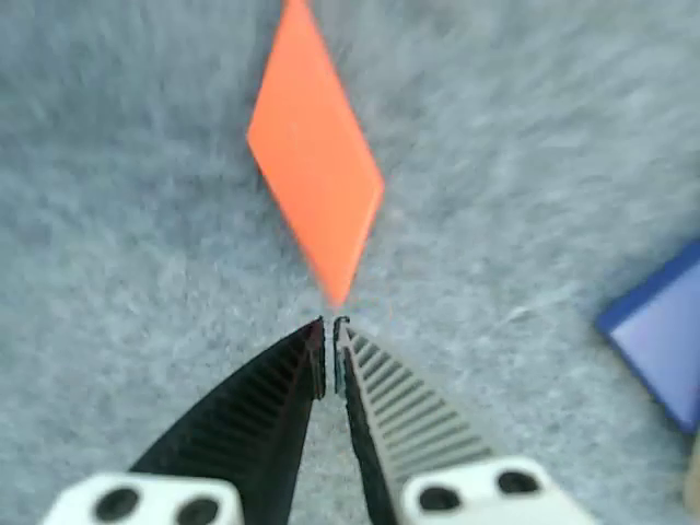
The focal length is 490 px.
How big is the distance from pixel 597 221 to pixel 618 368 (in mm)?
46

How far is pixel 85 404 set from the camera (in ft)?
0.53

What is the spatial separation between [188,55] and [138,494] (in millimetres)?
98

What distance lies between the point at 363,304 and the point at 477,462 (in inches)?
2.63

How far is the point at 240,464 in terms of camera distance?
0.273ft

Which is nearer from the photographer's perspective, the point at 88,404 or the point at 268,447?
the point at 268,447

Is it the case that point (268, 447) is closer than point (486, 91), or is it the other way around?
point (268, 447)

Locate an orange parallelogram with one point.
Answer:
[315,181]

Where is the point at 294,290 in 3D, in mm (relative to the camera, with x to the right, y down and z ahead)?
(-16, 8, 142)

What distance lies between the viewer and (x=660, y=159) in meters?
0.12

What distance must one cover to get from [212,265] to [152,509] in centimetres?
8.0

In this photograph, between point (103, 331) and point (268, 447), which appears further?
point (103, 331)

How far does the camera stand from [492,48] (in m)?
0.12

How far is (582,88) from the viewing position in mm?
118

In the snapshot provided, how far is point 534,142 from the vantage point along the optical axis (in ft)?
0.41

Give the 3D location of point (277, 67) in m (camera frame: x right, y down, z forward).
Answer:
(-0.016, -0.044, 0.111)

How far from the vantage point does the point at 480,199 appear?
5.09 inches

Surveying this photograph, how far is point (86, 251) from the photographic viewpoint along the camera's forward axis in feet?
0.46
